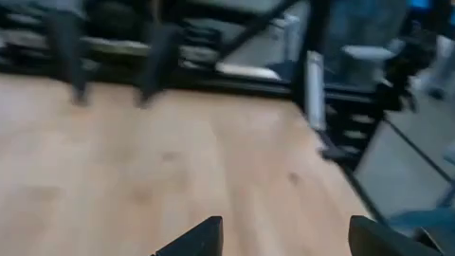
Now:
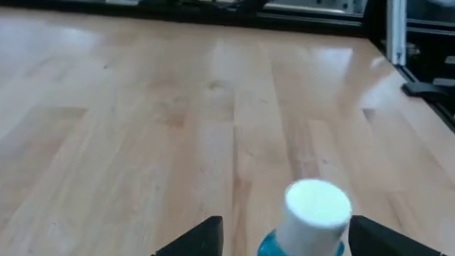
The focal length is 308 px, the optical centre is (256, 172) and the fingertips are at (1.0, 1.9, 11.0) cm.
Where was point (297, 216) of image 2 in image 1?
out of view
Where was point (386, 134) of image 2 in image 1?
[307, 196]
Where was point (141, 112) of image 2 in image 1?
[109, 188]
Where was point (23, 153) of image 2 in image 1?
[12, 235]
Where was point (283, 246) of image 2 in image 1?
out of view
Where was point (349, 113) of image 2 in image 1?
[279, 178]
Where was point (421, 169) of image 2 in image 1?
[331, 226]
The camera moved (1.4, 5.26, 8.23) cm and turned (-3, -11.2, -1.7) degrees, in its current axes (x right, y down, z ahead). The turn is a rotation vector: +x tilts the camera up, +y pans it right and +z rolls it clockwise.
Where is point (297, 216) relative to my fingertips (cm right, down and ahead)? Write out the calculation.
Match in image 1: out of view, so can't triangulate
Depth by eye ~ 9.7 cm
Right of the camera = (x - centre x) * depth / focal length = (297 - 256) * 9.7 / 308 = 1.3 cm
Down from the camera = (y - centre y) * depth / focal length = (216 - 172) * 9.7 / 308 = 1.4 cm
Offset = (right, down, depth) - fingertips = (1.3, 1.4, 9.7) - (1.0, 1.9, 11.0) = (0.3, -0.5, -1.3) cm
Between the fingers? yes
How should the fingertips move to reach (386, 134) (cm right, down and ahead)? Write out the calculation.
Match in image 1: (307, 196)
Lens distortion: small
With the camera's turn undone = (307, 196) rotated by (3, 11.2, 1.7) degrees = (371, 183)
Shift in y = 183 - 134 = 49 px
Pixels from centre = 183 - 172 = 11 px
Depth = (focal length * move down - pixels from centre * move ahead) / shift = (308 * 5.26 - 11 * 8.23) / 49 = (1620.08 - 90.53) / 49 = 1529.55 / 49 = 31.2 cm
Right of the camera ~ 13.2 cm
Down from the camera ~ -4.0 cm
Offset = (right, down, depth) - fingertips = (13.2, -4.0, 31.2) - (1.0, 1.9, 11.0) = (12.2, -5.9, 20.2) cm
Between the fingers? no
